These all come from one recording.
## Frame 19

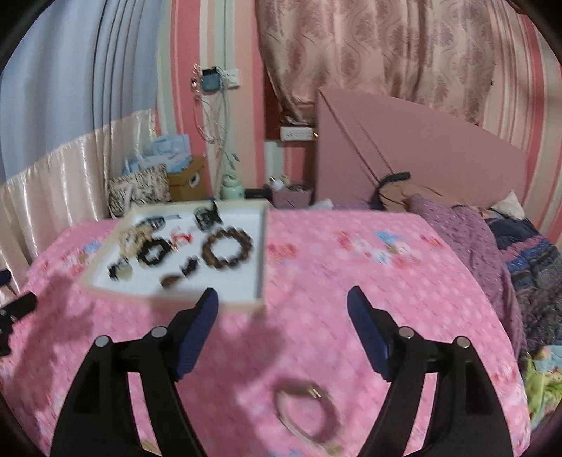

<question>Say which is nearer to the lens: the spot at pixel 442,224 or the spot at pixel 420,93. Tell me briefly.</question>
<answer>The spot at pixel 442,224.</answer>
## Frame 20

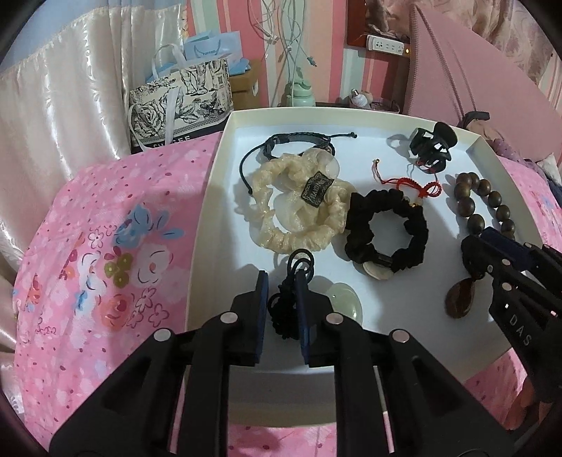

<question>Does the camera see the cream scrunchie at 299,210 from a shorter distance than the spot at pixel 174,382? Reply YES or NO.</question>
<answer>NO</answer>
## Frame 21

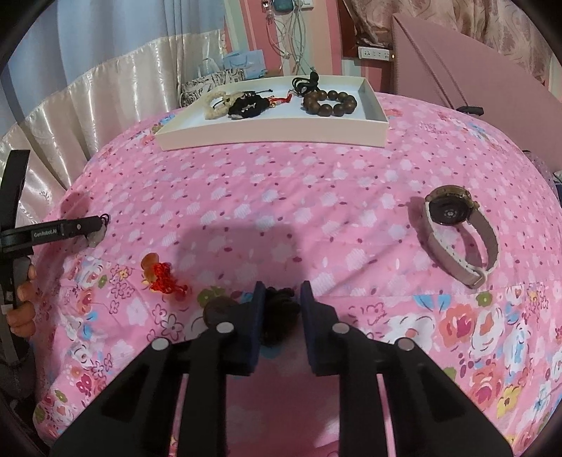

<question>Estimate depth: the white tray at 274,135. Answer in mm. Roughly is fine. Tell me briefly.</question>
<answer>Close to 246 millimeters.</answer>
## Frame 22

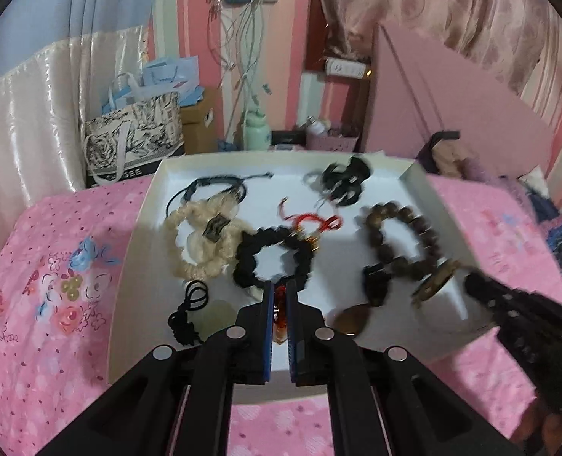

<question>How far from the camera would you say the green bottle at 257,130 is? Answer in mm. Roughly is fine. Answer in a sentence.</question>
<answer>That's 785 millimeters.</answer>
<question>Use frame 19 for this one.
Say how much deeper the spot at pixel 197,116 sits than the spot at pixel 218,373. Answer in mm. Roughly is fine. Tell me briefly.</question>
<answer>Around 670 millimeters, I think.</answer>
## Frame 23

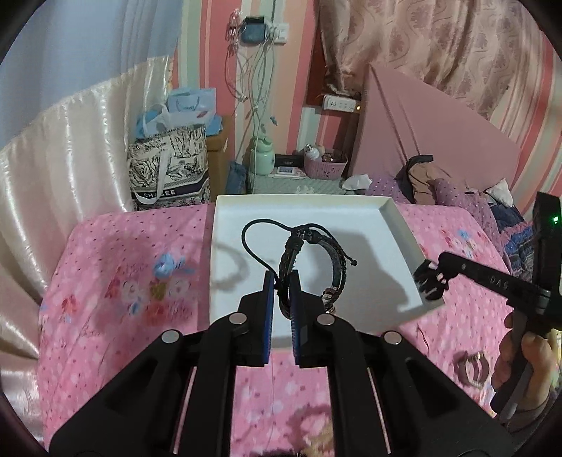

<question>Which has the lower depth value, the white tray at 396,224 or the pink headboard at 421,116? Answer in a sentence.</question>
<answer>It looks like the white tray is nearer.</answer>
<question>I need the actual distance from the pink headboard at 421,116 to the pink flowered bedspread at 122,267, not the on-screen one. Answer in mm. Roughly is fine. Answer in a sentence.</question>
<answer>I get 1214 millimeters.</answer>
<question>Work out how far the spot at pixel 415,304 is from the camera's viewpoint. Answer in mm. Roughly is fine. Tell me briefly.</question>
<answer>About 276 millimeters from the camera.</answer>
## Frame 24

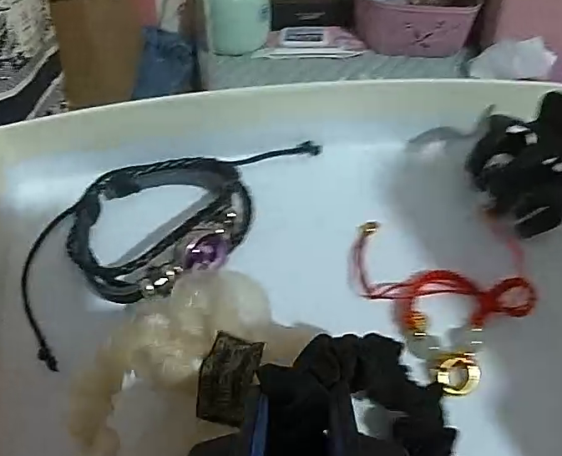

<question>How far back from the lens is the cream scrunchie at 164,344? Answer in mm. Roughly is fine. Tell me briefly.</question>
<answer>Looks like 141 millimeters.</answer>
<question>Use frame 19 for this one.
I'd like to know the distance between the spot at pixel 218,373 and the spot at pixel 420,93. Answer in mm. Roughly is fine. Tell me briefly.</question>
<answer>Close to 1302 millimeters.</answer>
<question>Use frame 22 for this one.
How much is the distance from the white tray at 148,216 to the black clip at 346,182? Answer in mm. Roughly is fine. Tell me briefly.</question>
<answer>Approximately 206 millimeters.</answer>
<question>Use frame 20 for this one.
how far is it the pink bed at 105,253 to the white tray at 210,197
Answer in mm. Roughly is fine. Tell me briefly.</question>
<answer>Looks like 95 millimeters.</answer>
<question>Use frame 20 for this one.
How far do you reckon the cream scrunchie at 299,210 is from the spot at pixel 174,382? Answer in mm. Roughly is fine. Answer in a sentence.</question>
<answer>My estimate is 122 millimeters.</answer>
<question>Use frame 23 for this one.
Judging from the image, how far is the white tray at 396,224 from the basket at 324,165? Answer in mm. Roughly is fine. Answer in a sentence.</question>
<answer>That's roughly 607 millimeters.</answer>
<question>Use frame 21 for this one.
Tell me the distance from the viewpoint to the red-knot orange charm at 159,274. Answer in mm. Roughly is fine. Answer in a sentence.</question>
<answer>It's roughly 133 millimeters from the lens.</answer>
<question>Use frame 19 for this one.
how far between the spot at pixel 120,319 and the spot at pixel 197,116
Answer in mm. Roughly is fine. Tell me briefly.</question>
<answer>Around 943 millimeters, point to point.</answer>
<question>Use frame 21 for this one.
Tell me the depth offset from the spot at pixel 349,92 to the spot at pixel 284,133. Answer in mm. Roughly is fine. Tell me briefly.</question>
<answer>Close to -112 millimeters.</answer>
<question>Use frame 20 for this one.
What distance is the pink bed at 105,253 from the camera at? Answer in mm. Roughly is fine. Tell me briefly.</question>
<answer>Close to 123 millimeters.</answer>
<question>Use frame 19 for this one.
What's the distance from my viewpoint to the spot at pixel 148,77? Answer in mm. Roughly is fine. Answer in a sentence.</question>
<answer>I'd estimate 694 millimeters.</answer>
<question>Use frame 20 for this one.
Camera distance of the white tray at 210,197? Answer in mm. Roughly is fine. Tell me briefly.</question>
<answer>Depth: 136 millimeters.</answer>
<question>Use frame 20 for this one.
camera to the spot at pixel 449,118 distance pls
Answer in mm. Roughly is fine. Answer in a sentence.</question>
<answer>That's 611 millimeters.</answer>
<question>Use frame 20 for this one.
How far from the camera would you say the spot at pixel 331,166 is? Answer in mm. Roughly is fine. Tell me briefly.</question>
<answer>Estimated at 157 millimeters.</answer>
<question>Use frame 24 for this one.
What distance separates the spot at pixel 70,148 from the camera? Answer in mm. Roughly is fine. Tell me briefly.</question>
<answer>190 millimeters.</answer>
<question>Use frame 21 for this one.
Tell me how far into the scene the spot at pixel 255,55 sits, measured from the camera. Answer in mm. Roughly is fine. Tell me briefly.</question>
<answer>Maybe 768 millimeters.</answer>
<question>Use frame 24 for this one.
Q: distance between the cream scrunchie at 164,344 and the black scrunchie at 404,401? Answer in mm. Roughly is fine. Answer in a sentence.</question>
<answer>I get 69 millimeters.</answer>
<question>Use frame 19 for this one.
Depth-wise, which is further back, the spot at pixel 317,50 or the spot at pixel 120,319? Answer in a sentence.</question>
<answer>The spot at pixel 317,50 is more distant.</answer>
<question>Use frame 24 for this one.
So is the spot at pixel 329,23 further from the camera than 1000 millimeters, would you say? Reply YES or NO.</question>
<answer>NO</answer>
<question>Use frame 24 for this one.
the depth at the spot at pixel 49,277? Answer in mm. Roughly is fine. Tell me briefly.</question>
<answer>Close to 174 millimeters.</answer>
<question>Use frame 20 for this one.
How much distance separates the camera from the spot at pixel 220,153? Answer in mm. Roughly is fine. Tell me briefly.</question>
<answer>About 156 millimeters from the camera.</answer>
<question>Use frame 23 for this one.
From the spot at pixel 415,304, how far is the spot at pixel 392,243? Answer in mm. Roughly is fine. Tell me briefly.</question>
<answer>About 120 millimeters apart.</answer>
